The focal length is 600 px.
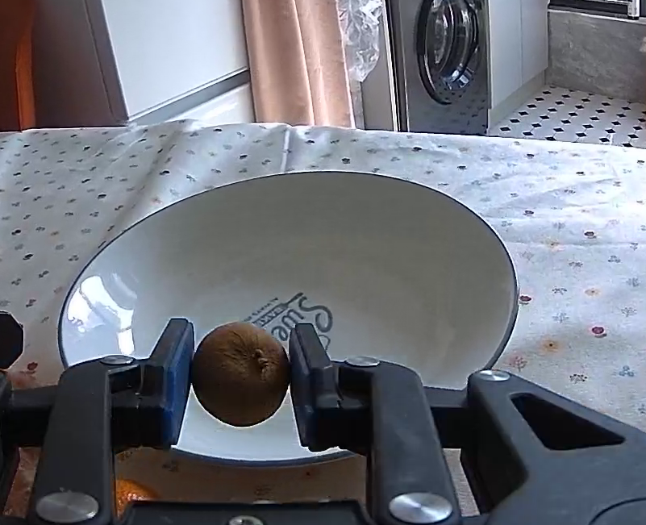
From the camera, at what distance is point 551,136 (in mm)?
2172

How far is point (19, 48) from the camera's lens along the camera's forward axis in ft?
3.223

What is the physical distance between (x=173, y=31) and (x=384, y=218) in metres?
0.912

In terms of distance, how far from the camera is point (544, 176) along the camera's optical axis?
0.404 m

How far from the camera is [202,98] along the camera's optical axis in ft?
3.865

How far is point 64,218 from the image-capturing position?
0.420 meters

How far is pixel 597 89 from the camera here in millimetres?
2507

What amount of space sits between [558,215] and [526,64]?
90.41 inches

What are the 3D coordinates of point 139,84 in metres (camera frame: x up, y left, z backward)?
(0.330, 0.340, -1.049)

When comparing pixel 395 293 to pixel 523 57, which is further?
pixel 523 57

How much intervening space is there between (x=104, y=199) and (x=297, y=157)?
6.07 inches

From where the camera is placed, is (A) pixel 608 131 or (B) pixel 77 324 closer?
(B) pixel 77 324

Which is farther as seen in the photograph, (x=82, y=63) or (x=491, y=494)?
(x=82, y=63)

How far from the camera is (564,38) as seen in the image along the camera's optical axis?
2.485 m

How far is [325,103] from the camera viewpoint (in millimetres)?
1369

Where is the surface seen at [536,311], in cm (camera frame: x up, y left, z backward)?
(-2.6, -10.7, -28.8)

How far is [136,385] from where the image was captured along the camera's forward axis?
99mm

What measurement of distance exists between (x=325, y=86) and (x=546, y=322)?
115.8 centimetres

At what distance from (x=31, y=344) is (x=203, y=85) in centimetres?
97.2

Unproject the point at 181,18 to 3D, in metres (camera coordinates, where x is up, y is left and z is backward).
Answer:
(0.473, 0.269, -1.079)

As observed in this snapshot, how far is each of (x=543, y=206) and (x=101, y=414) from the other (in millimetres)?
344

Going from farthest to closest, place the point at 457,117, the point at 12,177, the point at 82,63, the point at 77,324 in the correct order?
the point at 457,117, the point at 82,63, the point at 12,177, the point at 77,324

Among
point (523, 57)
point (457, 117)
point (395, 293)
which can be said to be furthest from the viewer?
point (523, 57)
